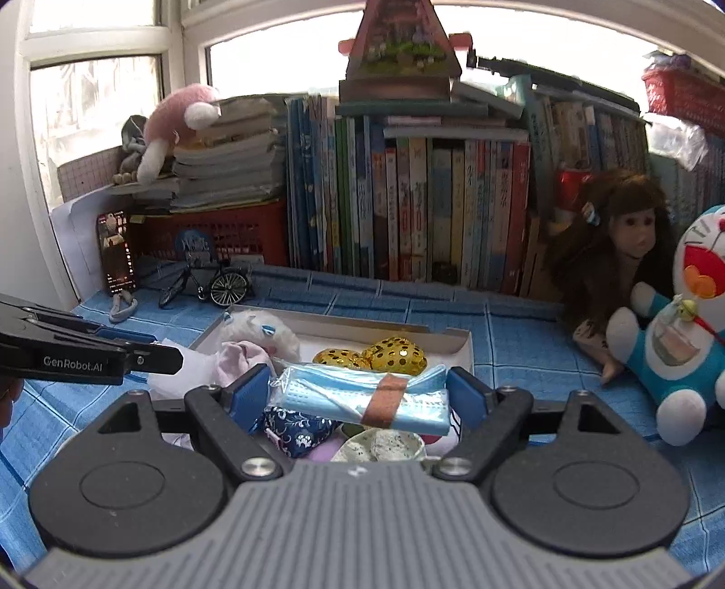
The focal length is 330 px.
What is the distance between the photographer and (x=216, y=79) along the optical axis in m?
0.676

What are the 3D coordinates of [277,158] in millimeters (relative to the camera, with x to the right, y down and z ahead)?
(-118, -188, 457)

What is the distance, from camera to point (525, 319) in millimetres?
428

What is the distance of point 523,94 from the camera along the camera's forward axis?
0.377 m

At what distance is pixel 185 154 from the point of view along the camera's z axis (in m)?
0.470

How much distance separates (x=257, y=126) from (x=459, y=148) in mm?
305

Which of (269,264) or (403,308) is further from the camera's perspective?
(269,264)

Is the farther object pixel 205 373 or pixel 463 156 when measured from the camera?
pixel 463 156

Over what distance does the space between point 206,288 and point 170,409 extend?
47.5 cm

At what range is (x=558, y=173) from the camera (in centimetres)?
39.9

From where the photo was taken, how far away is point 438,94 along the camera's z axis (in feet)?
1.355

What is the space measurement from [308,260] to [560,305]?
1.320 ft

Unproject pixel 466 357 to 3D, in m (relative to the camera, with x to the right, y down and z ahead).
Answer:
(0.114, 0.073, 0.338)

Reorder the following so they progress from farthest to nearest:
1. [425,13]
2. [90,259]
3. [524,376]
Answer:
[90,259]
[425,13]
[524,376]

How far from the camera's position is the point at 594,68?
0.418 meters

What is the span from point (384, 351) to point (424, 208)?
0.258 m

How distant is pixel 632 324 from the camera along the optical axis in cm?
29.2

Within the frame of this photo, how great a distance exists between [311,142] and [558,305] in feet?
1.420

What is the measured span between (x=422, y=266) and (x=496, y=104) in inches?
10.95

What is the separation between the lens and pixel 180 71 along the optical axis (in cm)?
63.4

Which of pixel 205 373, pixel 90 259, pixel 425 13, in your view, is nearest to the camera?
pixel 205 373

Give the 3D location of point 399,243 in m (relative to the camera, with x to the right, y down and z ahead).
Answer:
(0.066, -0.070, 0.530)

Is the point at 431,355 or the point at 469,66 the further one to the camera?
the point at 469,66
